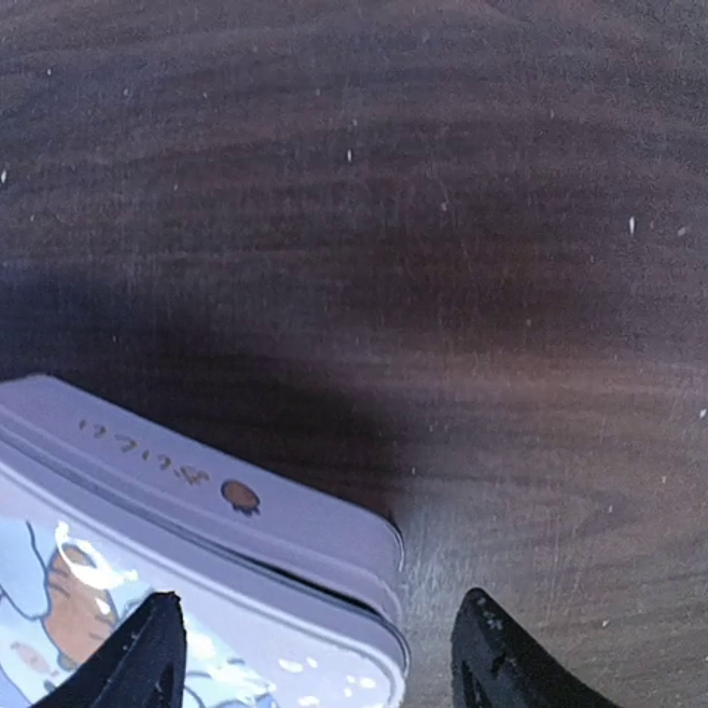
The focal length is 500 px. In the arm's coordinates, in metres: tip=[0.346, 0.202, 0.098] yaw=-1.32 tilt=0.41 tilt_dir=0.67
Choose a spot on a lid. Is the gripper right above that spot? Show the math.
Lid: pixel (30, 567)
Going straight down, the gripper lands at: (356, 489)
Offset right in the picture ~ -0.092 m
Offset up in the picture ~ -0.012 m
Picture right, in the arm's axes = (cos(yaw), sin(yaw)) = (cos(-1.32), sin(-1.32)) = (0.248, -0.969)
Picture up, in the arm's axes = (-sin(yaw), cos(yaw)) = (0.969, 0.248)
Move = offset right * picture right + offset up * picture up = -0.092 * (0.248, -0.969) + (-0.012) * (0.969, 0.248) = (-0.034, 0.086) m
Target = tip + move = (0.346, 0.202) + (-0.034, 0.086) = (0.312, 0.288) m
Length of the move = sqrt((-0.034)**2 + 0.086**2) = 0.092 m
Lined up (within 0.02 m)? 0.092 >= 0.02, so no
